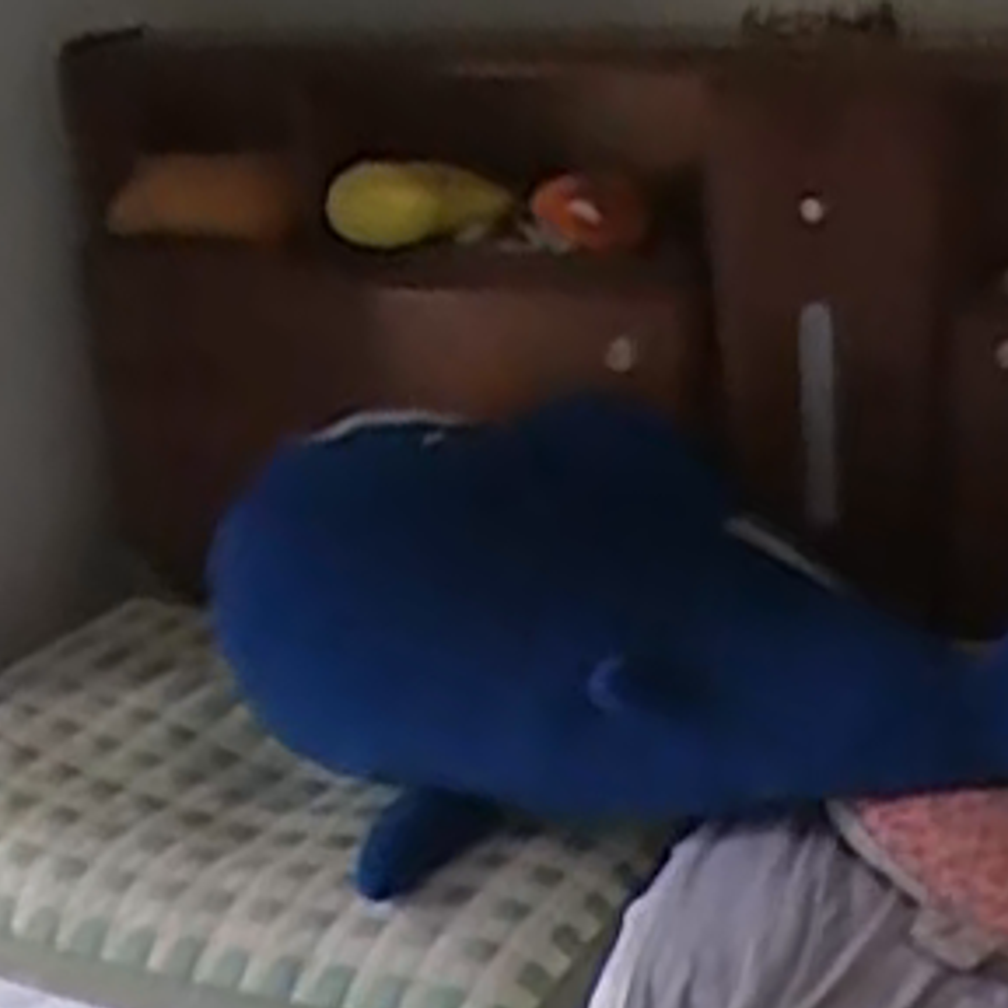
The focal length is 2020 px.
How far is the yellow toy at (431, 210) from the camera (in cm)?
160.2
